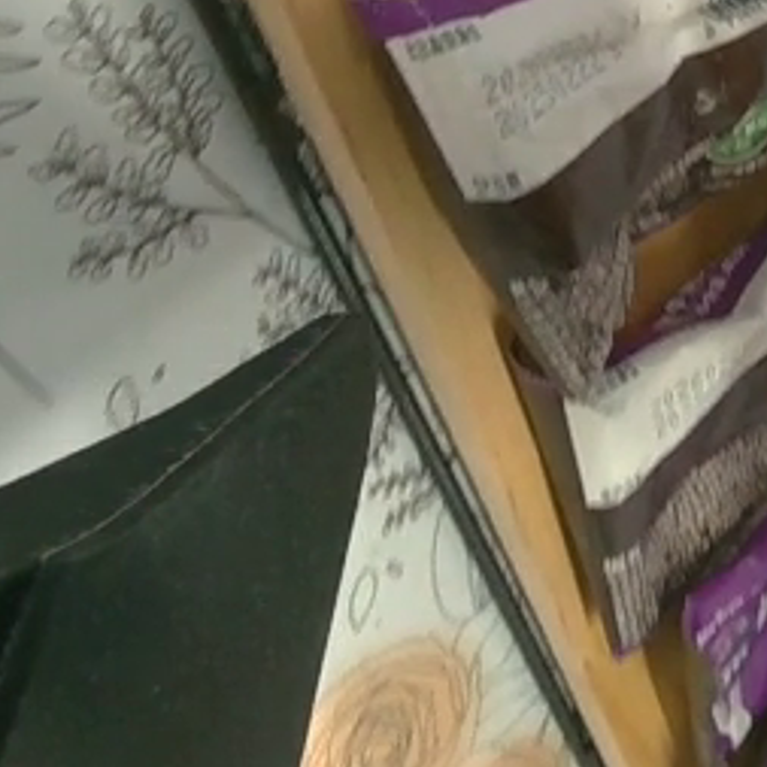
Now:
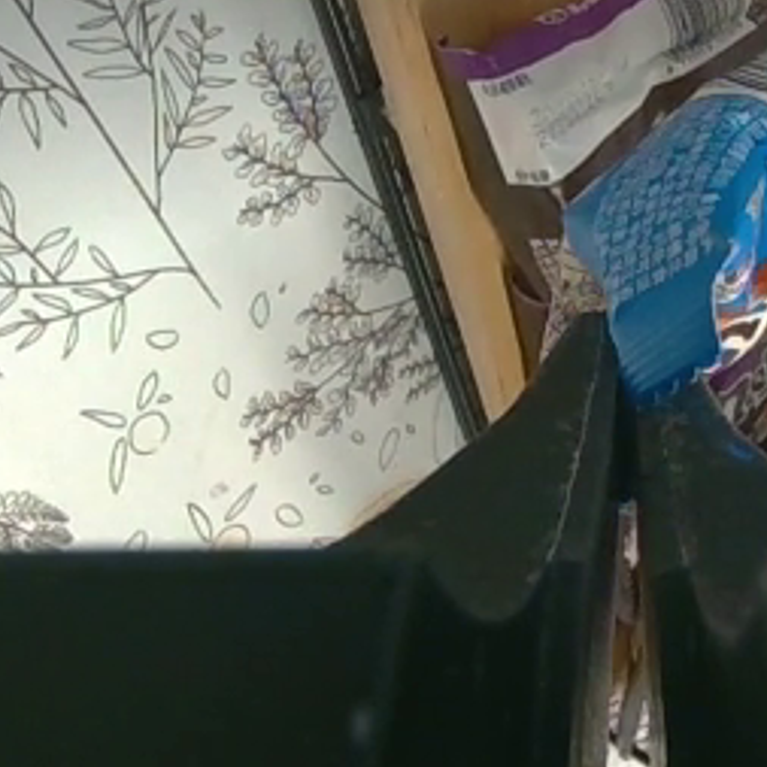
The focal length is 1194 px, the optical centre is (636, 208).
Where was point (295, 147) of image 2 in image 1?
[158, 164]
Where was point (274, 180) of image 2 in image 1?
[126, 213]
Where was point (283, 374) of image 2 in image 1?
hidden
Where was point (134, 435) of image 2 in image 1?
out of view
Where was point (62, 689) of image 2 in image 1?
on the gripper
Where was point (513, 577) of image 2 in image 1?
on the gripper
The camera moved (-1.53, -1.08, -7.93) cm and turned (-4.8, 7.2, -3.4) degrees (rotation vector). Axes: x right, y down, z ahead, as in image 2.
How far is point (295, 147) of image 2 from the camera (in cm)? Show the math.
In image 1: (158, 164)
Lens distortion: small
Corrected for the turn = (158, 164) rotated by (4.8, -7.2, 3.4) degrees = (-24, 22)
Parallax in x = -24 - 295 = -319 px
Pixels from centre = -24 - 636 = -660 px
Depth = (focal length * move right - pixels from centre * move ahead) / parallax = (1194 * (-1.53) - (-660) * (-7.93)) / (-319) = (-1826.82 - 5233.8) / (-319) = -7060.62 / (-319) = 22.1 cm
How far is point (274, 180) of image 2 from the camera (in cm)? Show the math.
In image 1: (126, 213)
Lens distortion: small
Corrected for the turn = (126, 213) rotated by (4.8, -7.2, 3.4) degrees = (-62, 73)
Parallax in x = -62 - 274 = -336 px
Pixels from centre = -62 - 636 = -698 px
Depth = (focal length * move right - pixels from centre * move ahead) / parallax = (1194 * (-1.53) - (-698) * (-7.93)) / (-336) = (-1826.82 - 5535.14) / (-336) = -7361.96 / (-336) = 21.9 cm
